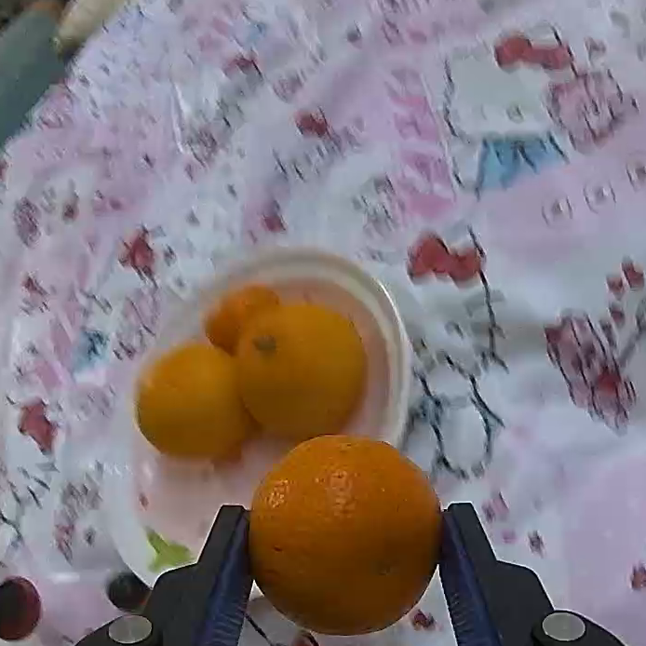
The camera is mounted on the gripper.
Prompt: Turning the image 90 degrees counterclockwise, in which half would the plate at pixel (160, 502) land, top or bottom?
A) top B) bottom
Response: B) bottom

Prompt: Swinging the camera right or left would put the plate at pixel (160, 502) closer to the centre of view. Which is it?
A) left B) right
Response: A) left

